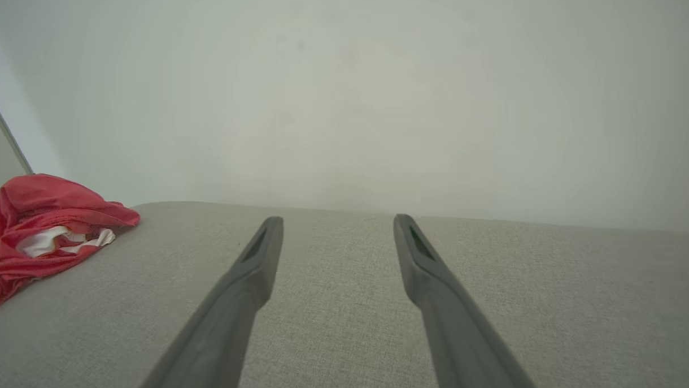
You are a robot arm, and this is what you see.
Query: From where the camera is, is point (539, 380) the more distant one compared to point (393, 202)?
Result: Nope.
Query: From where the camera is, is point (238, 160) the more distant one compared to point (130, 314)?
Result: Yep.
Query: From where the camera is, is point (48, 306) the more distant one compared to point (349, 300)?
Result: Yep.
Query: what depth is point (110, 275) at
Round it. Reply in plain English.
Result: Somewhere near 33 cm.
